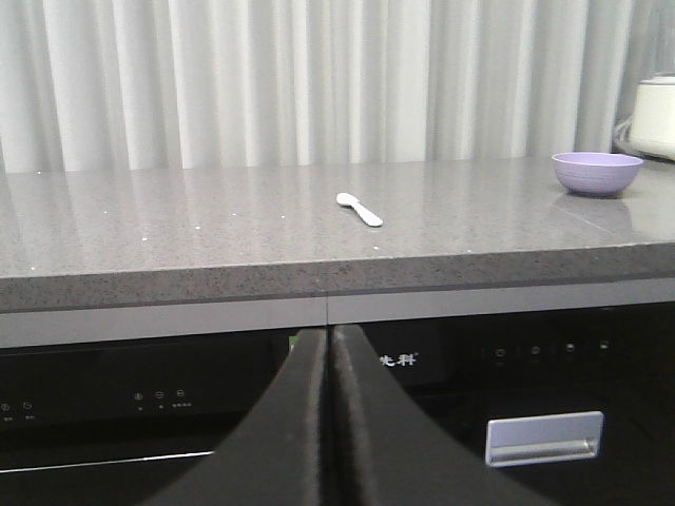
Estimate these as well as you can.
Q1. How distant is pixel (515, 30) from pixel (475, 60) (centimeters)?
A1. 11.3

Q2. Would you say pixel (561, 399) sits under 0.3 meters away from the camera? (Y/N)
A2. N.

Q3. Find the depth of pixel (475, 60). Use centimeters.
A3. 117.6

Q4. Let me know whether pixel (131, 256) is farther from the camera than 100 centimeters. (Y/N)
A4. N.

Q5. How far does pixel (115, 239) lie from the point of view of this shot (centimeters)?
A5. 67.8

